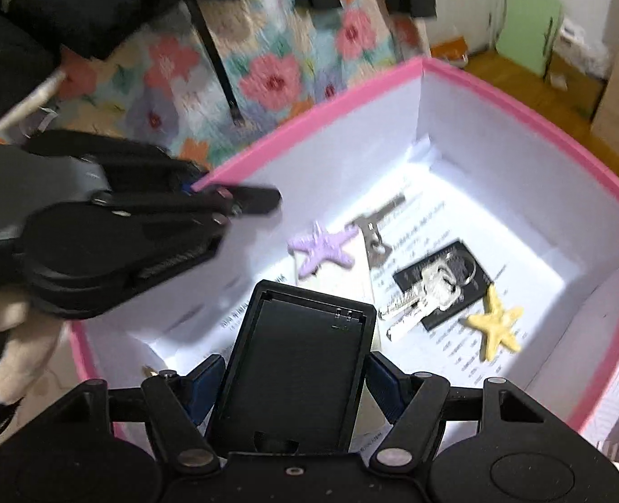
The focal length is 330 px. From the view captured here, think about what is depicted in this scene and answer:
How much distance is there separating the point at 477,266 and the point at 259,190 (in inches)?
6.38

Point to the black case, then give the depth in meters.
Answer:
[298, 369], 0.124 meters

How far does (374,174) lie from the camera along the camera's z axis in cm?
27.6

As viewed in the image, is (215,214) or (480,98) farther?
(480,98)

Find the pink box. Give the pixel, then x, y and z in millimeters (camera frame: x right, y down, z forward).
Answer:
(538, 120), at (142, -85, 163)

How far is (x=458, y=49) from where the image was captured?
3.806 ft

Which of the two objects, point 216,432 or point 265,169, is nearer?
point 216,432

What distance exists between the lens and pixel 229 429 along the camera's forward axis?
0.364 ft

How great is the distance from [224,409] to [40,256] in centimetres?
8.6

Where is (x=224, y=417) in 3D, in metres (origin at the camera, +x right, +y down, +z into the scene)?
(-0.032, 0.062, 0.113)

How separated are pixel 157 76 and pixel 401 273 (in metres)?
0.682

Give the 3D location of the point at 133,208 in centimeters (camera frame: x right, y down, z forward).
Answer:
(-6.6, -1.8, 11.5)

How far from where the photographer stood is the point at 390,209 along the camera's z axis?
271 mm

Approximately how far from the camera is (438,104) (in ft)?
0.745

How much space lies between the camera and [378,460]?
0.053 meters

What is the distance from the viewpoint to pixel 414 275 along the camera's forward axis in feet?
0.760

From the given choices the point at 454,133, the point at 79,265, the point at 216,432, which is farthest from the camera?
the point at 454,133

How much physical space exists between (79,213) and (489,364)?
24.4cm

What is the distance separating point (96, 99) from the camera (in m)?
0.584
